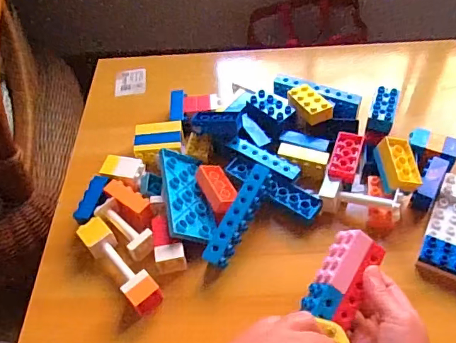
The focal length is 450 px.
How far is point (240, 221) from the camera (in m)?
0.513
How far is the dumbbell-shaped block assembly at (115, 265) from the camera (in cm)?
51.6
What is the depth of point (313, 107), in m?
0.601
